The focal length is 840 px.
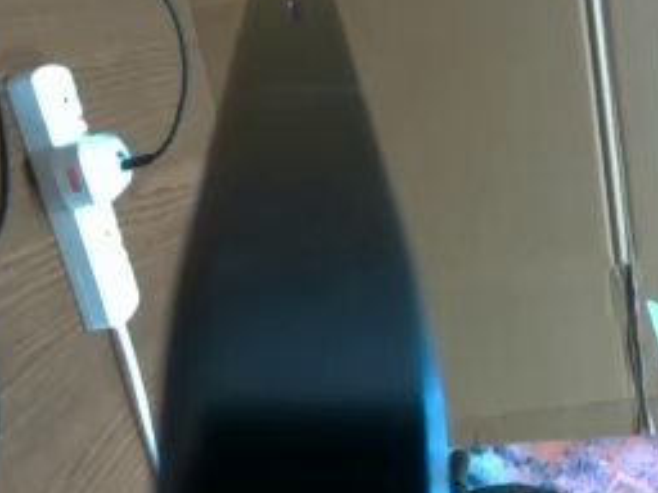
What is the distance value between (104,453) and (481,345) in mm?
522

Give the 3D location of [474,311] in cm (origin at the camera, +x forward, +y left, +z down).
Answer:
(101.7, -17.5, 8.0)

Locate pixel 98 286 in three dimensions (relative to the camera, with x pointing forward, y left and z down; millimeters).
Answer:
(651, 181, 32)

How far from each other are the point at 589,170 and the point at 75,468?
2.079 feet

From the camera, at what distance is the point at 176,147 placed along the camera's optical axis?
88.4 centimetres

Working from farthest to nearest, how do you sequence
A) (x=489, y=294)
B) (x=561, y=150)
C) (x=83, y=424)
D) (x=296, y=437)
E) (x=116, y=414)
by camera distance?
(x=489, y=294), (x=561, y=150), (x=116, y=414), (x=83, y=424), (x=296, y=437)

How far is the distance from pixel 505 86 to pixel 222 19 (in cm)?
33.2

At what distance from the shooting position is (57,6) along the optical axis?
697 mm

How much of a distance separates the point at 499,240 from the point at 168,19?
449 millimetres

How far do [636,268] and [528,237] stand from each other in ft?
0.414

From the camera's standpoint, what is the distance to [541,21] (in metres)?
0.910

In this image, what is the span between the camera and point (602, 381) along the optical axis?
1011 millimetres

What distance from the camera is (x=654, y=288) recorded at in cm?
96.8

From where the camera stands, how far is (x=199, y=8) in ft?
3.208

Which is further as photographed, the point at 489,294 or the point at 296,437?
the point at 489,294

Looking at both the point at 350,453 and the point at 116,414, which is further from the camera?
the point at 116,414

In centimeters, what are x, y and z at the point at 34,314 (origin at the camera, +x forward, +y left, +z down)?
(59.9, 21.4, 5.0)

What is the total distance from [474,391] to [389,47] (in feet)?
1.415

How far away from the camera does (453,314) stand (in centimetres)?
102.3

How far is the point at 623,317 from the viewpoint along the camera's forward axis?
3.231 feet

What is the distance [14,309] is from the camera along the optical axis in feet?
1.893

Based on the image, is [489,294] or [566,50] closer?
[566,50]

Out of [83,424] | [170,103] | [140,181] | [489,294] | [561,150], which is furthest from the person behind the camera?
[489,294]
